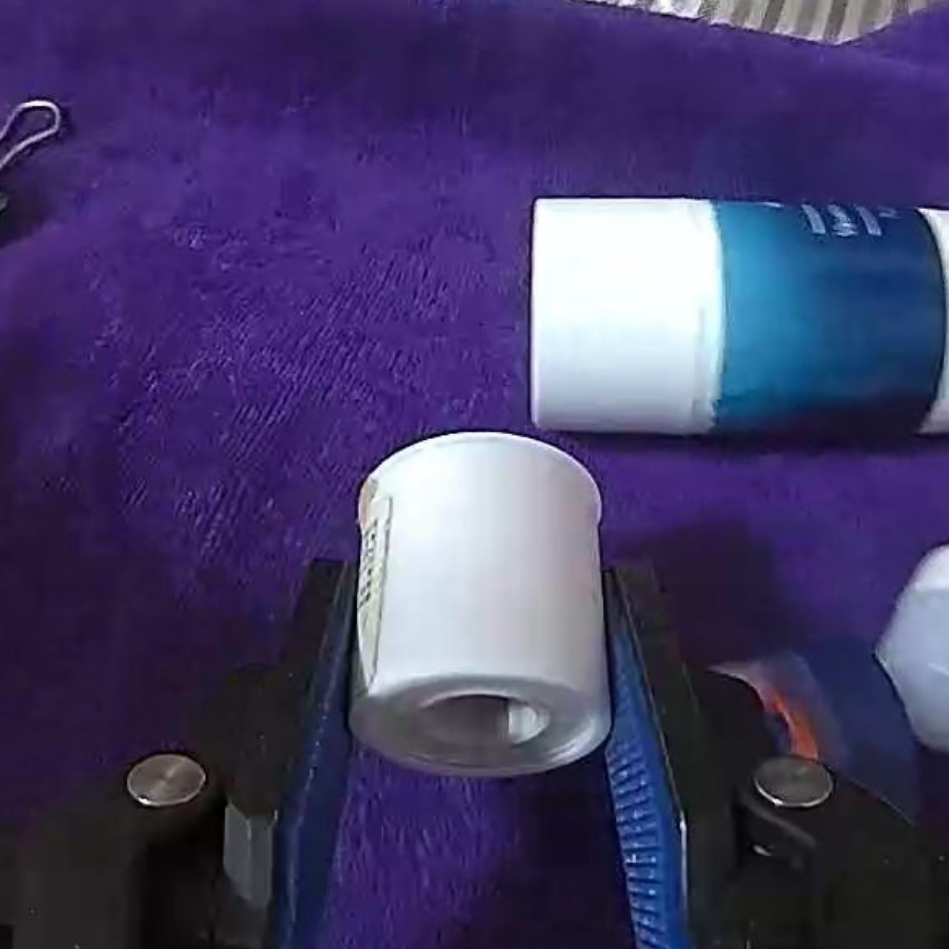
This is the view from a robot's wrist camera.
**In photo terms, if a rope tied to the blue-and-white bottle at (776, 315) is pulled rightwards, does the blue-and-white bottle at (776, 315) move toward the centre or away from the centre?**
Away from the centre.

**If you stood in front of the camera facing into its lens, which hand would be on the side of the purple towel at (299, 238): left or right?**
Right.

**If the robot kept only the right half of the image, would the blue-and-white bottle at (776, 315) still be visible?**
Yes.

